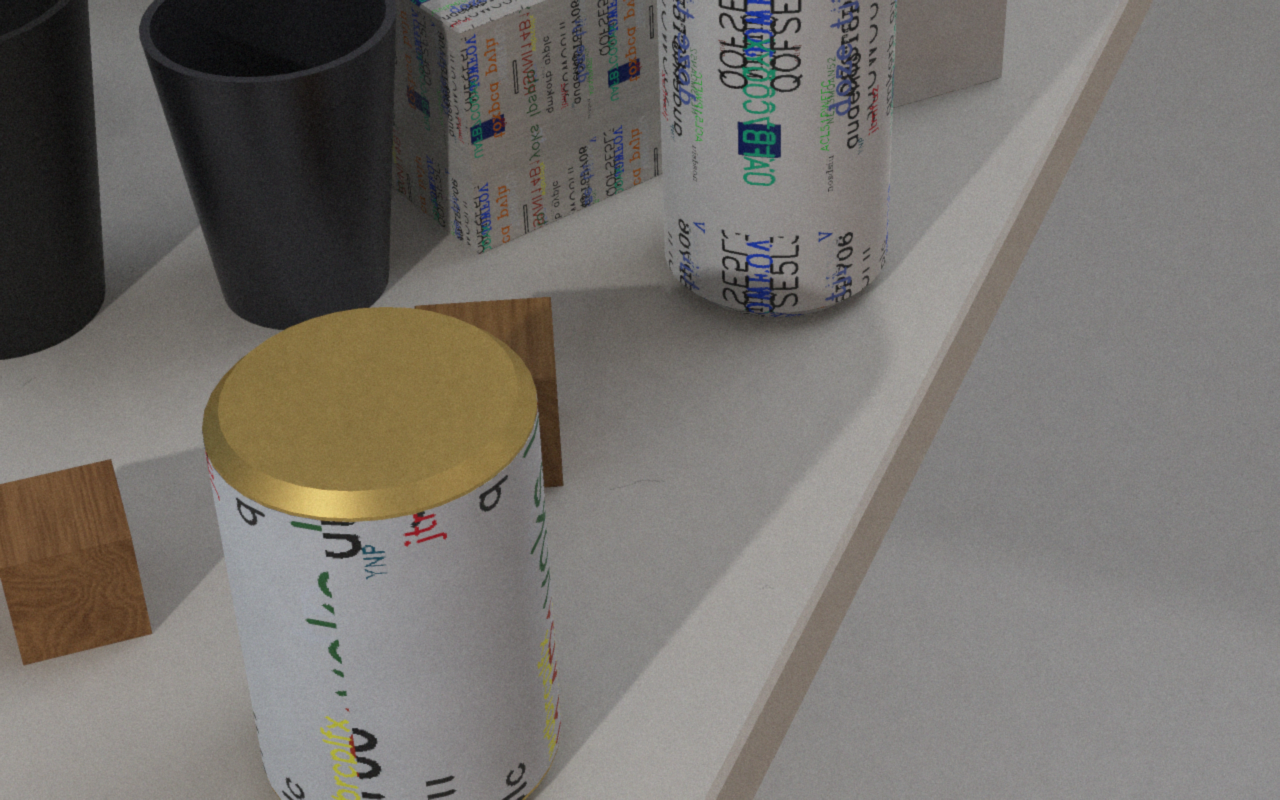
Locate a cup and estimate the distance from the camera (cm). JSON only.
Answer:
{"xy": [283, 145], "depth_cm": 68.5}

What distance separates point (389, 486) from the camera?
1.650ft

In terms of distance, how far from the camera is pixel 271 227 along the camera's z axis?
0.706 m

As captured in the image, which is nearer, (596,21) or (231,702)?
(231,702)

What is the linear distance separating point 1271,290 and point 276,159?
1.813 m

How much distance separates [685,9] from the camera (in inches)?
26.57

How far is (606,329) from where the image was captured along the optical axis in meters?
0.730

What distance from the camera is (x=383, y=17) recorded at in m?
0.708

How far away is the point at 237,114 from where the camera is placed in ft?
2.221

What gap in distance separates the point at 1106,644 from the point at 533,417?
59.49 inches

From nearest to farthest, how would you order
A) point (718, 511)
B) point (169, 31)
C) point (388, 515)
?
point (388, 515) → point (718, 511) → point (169, 31)

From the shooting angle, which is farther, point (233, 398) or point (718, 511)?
point (718, 511)

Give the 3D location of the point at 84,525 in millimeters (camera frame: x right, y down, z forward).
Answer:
(-142, 32, 614)

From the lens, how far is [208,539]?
0.659m

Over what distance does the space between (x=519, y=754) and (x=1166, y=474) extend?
1.648 metres

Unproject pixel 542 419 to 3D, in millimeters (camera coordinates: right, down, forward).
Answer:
(-27, 5, 657)

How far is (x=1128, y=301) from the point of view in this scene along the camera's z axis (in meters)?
2.343

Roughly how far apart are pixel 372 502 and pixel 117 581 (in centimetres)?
14.1
